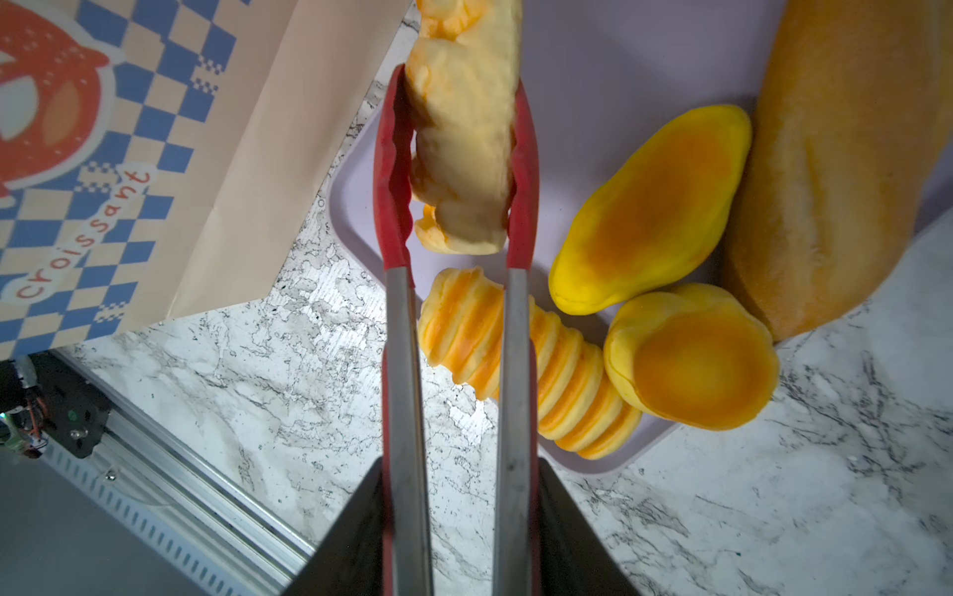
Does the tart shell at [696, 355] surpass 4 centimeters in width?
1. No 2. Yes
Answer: 2
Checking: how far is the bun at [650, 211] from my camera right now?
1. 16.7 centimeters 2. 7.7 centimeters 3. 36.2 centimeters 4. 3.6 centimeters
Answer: 1
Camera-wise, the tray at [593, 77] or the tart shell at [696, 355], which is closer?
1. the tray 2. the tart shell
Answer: 2
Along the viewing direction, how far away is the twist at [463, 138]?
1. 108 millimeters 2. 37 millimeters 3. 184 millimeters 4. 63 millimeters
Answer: 1
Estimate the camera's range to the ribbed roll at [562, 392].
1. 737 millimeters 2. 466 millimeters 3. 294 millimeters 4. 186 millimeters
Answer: 4
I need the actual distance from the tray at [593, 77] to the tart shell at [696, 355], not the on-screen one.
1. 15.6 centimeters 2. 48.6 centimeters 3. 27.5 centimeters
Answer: 1
